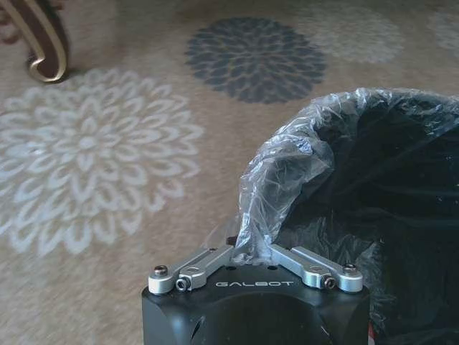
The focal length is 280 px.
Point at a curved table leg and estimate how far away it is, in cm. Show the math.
Pixel: (44, 43)
Opposite edges: (26, 42), (62, 26)
Apparent size = √((62 − 26)² + (42 − 26)²) = 39 px
Actual size ≈ 7.8 cm
Distance from the camera = focal length × actual size ÷ apparent size = 280 × 7.8 ÷ 39 = 56.0 cm
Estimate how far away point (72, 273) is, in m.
0.422
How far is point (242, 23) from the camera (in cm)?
83.0
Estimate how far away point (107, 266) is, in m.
0.432
